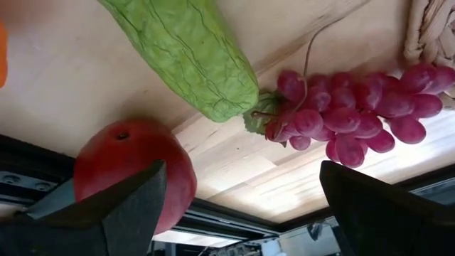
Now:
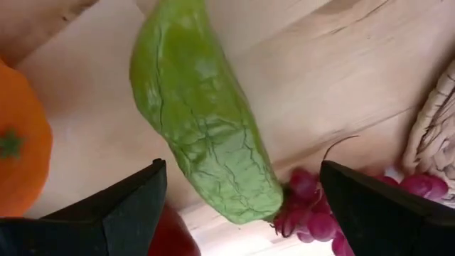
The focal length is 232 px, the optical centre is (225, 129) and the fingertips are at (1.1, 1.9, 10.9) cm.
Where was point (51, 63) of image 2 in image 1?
out of view
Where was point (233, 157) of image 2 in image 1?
[182, 23]
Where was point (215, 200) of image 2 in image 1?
[182, 88]
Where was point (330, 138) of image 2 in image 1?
[315, 26]
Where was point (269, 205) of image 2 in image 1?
[243, 94]
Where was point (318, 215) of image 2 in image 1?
[303, 111]
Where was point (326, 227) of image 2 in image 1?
[310, 120]
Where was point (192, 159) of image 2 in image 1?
[139, 29]
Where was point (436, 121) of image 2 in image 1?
out of view
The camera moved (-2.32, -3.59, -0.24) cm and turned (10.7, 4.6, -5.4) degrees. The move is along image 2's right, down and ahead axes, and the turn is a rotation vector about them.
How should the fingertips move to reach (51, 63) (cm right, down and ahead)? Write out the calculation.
Match in image 1: out of view, so can't triangulate
Depth ~ 9.3 cm
Right of the camera = (x - centre x) * depth / focal length = (51 - 225) * 9.3 / 232 = -7.0 cm
Down from the camera = (y - centre y) * depth / focal length = (63 - 129) * 9.3 / 232 = -2.6 cm
From the fingertips = (right, down, depth) - fingertips = (-7.0, -2.6, 9.3) - (1.1, 1.9, 10.9) = (-8.1, -4.5, -1.6) cm
Between the fingers? no
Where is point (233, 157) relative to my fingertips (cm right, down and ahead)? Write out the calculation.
Match in image 1: (182, 23)
Lens distortion: small
Corrected for the turn = (182, 23) rotated by (-10.7, -4.6, 5.4) degrees = (174, 66)
Shift in y = 66 - 157 = -91 px
Pixels from centre = 66 - 129 = -63 px
Depth = (focal length * move down - pixels from centre * move ahead) / shift = (232 * (-3.59) - (-63) * (-0.24)) / (-91) = (-832.88 - 15.12) / (-91) = -848 / (-91) = 9.3 cm
Right of the camera = (x - centre x) * depth / focal length = (233 - 225) * 9.3 / 232 = 0.3 cm
Down from the camera = (y - centre y) * depth / focal length = (157 - 129) * 9.3 / 232 = 1.1 cm
From the fingertips = (right, down, depth) - fingertips = (0.3, 1.1, 9.3) - (1.1, 1.9, 10.9) = (-0.8, -0.8, -1.6) cm
Between the fingers? maybe
